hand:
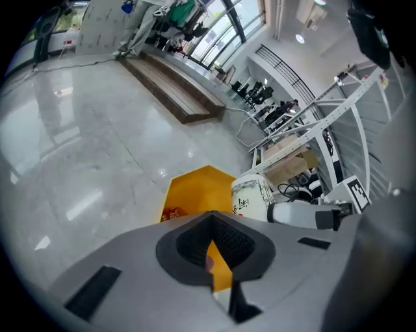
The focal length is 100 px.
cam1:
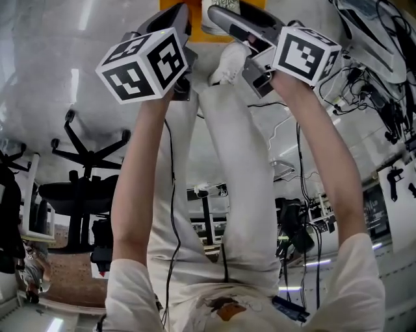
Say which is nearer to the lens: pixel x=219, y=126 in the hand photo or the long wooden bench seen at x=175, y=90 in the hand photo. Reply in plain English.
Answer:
That would be the long wooden bench seen at x=175, y=90 in the hand photo.
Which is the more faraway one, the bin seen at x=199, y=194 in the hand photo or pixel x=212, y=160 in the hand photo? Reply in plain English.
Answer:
Farther: pixel x=212, y=160 in the hand photo
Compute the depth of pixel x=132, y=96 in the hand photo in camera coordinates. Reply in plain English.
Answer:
Its depth is about 56.2 centimeters.
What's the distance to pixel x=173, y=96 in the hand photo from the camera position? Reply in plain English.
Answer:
The depth is 70.3 centimeters.
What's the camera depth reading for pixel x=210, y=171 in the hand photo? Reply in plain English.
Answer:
22.8 centimeters.
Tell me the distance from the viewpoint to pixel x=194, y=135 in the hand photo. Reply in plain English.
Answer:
Depth: 76.2 centimeters.
